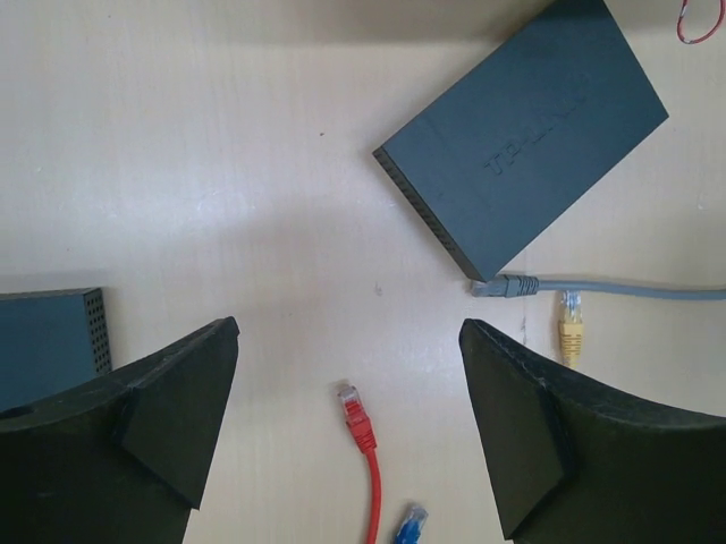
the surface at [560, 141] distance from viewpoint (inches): 10
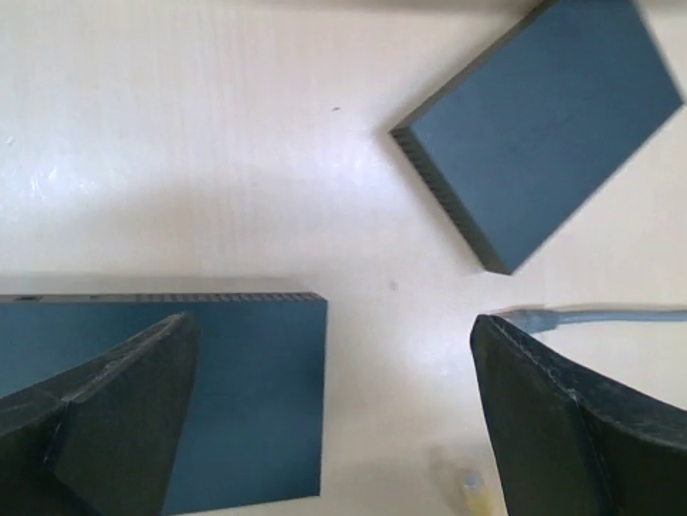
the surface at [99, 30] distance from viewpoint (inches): 10
